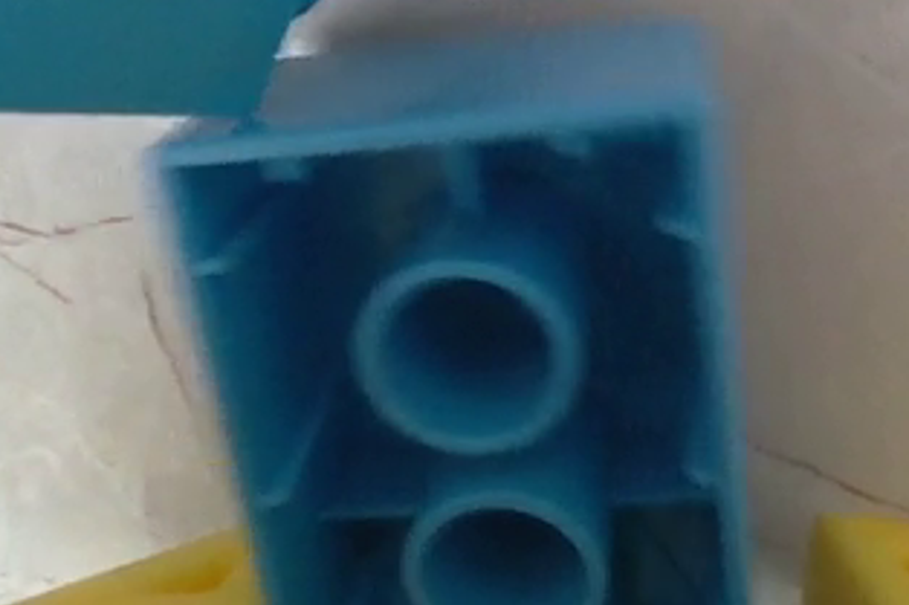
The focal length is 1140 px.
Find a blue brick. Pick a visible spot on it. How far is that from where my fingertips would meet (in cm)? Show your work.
Where the fingertips would meet: at (566, 575), depth: about 9.3 cm
Blue brick: at (455, 259), depth: about 6.5 cm
Forward = object depth - fingertip depth = 6.5 - 9.3 = -2.8 cm
Right of the fingertips: about -0.7 cm
Down from the fingertips: about -2.9 cm
Straight-line distance = sqrt(forward^2 + right^2 + down^2) = sqrt((-2.8)^2 + (-0.7)^2 + (-2.9)^2) = 4.1 cm
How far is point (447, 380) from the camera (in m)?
0.070
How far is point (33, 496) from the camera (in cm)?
10.2
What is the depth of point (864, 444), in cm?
9.2
